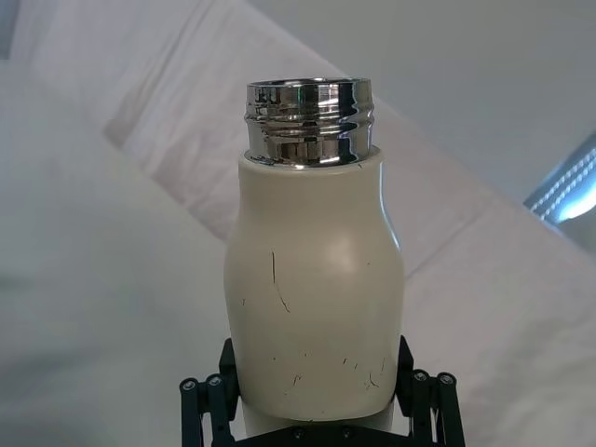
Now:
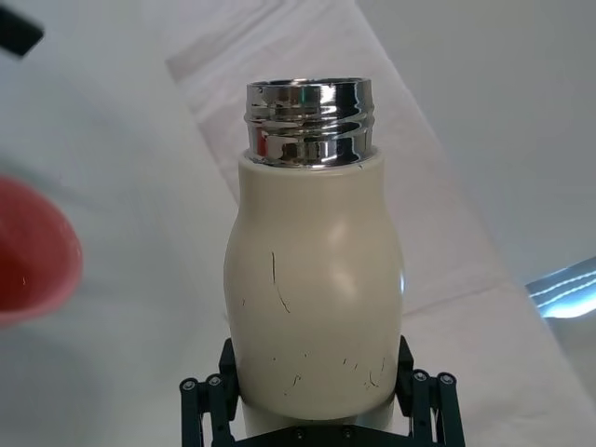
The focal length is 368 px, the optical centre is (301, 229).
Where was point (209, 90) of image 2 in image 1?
[151, 140]
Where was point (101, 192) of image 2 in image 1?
[56, 269]
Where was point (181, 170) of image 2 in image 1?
[141, 222]
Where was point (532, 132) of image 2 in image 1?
[466, 51]
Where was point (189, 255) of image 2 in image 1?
[169, 297]
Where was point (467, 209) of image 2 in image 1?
[427, 149]
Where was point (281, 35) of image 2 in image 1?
[193, 63]
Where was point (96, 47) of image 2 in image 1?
[21, 143]
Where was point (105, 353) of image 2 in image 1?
[94, 416]
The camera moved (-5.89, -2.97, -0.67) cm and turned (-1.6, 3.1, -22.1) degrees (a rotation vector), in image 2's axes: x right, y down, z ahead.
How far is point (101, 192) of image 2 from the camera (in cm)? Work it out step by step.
Match in image 1: (56, 269)
Lens distortion: small
Without the rotation = (56, 269) rotated by (1.6, -3.1, 22.1) degrees = (31, 158)
Disparity in x = 31 - 101 = -70 px
Pixels from centre = 31 - 301 = -270 px
Depth = (focal length * move right - pixels from centre * move ahead) / disparity = (368 * (-5.89) - (-270) * (-0.67)) / (-70) = (-2167.52 - 180.9) / (-70) = -2348.42 / (-70) = 33.5 cm
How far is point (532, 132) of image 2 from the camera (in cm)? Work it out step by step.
Match in image 1: (466, 51)
Lens distortion: small
Without the rotation = (466, 51) rotated by (1.6, -3.1, 22.1) degrees = (500, 114)
Disparity in x = 500 - 532 = -32 px
Pixels from centre = 500 - 301 = 199 px
Depth = (focal length * move right - pixels from centre * move ahead) / disparity = (368 * (-5.89) - 199 * (-0.67)) / (-32) = (-2167.52 - (-133.33)) / (-32) = -2034.19 / (-32) = 63.6 cm
